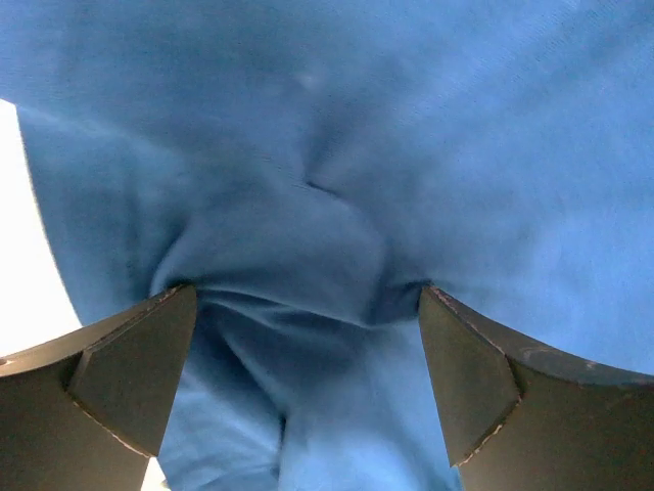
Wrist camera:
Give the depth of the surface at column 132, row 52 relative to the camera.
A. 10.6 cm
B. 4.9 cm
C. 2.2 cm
A
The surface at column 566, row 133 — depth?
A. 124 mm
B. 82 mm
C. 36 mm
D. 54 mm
A
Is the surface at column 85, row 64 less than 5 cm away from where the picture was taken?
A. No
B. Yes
A
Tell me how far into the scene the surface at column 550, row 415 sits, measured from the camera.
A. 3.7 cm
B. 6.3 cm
B
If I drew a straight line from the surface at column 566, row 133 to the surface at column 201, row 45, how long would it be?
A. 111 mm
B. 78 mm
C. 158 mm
A
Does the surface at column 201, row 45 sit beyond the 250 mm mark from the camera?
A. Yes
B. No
B
